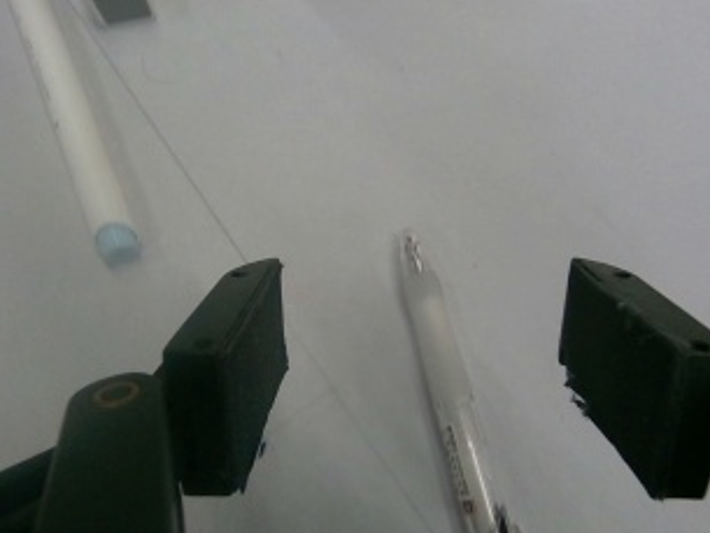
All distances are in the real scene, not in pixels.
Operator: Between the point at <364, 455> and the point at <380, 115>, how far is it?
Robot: Approximately 11.5 cm.
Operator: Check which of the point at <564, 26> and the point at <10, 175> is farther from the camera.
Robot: The point at <564, 26>, I'd say.
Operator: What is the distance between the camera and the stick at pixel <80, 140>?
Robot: It's about 16.3 cm away.
